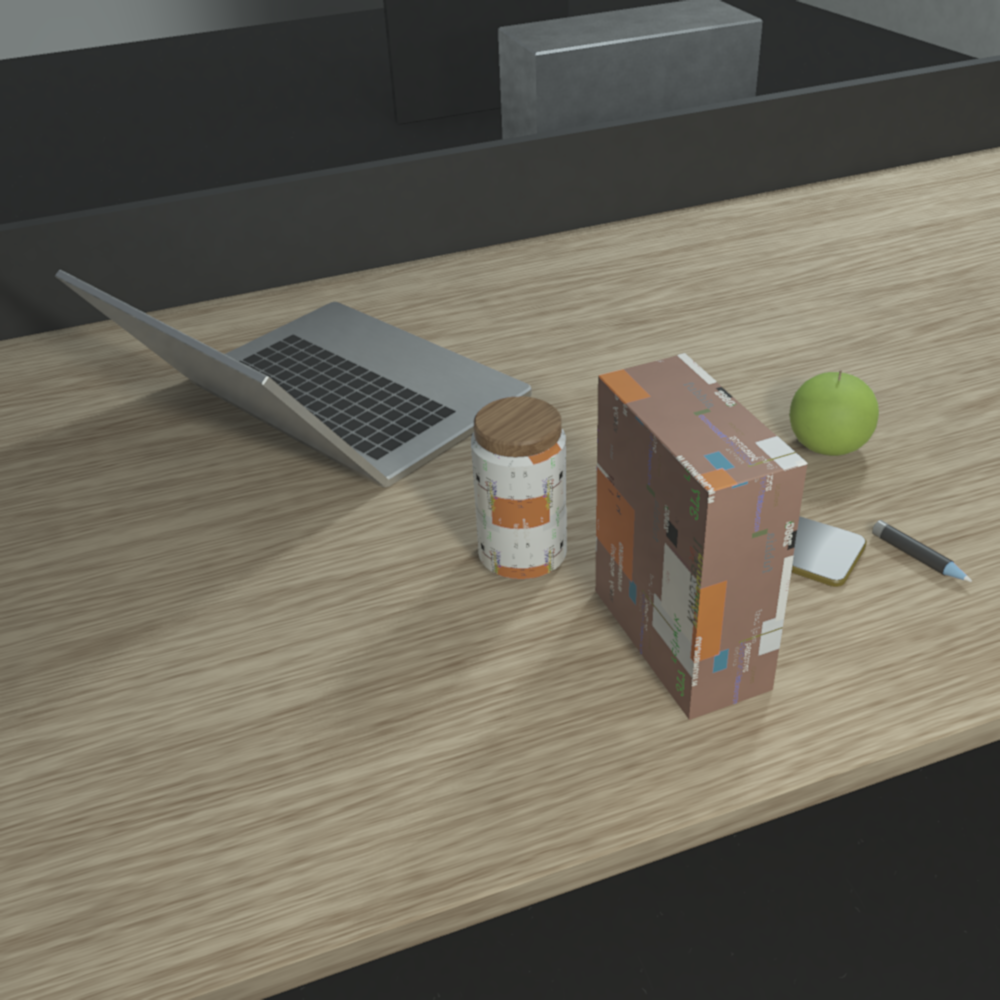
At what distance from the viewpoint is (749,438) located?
746 mm

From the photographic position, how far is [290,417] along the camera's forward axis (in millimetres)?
1004

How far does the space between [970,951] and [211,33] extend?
4.599 meters

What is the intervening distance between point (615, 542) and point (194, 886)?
1.278ft

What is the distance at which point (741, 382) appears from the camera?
47.30 inches

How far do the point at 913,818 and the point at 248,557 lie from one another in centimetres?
98.1

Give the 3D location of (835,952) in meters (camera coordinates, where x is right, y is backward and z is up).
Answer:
(0.400, -1.338, -0.539)

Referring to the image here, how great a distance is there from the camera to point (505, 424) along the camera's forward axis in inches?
35.29

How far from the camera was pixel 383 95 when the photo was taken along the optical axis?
399.1cm

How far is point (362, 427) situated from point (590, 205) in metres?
0.564

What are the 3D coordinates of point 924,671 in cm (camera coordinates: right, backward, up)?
(32.5, -85.9, -13.1)

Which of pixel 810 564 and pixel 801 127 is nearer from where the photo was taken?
pixel 810 564

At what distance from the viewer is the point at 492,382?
1200 millimetres

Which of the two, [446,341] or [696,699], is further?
[446,341]

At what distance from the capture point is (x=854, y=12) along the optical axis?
14.781 feet

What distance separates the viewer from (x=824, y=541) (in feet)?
3.195

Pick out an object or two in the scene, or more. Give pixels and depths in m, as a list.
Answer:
- jar (520,486): 0.896 m
- box (694,530): 0.736 m

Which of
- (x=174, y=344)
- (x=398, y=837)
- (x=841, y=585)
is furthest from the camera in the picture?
(x=174, y=344)
